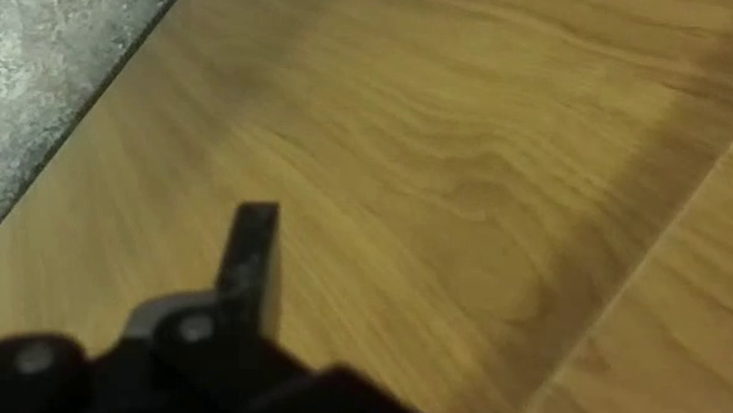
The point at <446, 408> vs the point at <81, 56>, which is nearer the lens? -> The point at <446, 408>.
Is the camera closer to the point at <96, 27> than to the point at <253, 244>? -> No.
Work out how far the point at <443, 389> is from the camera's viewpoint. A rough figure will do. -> 27 cm.
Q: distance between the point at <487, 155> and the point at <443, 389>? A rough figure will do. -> 9 cm.
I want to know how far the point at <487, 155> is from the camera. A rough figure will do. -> 32 cm.
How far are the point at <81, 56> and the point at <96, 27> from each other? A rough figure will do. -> 3 cm.
